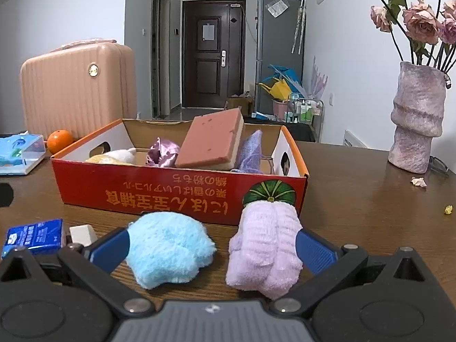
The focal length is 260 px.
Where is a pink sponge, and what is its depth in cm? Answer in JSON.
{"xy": [213, 141], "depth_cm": 30.7}
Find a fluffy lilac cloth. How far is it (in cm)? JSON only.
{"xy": [264, 252], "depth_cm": 18.1}
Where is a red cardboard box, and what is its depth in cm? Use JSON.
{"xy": [178, 193], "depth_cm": 28.3}
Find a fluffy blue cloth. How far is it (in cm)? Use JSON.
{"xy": [170, 252], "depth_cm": 20.6}
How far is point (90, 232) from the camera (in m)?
0.226
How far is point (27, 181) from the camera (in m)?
0.377
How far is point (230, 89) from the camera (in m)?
4.603
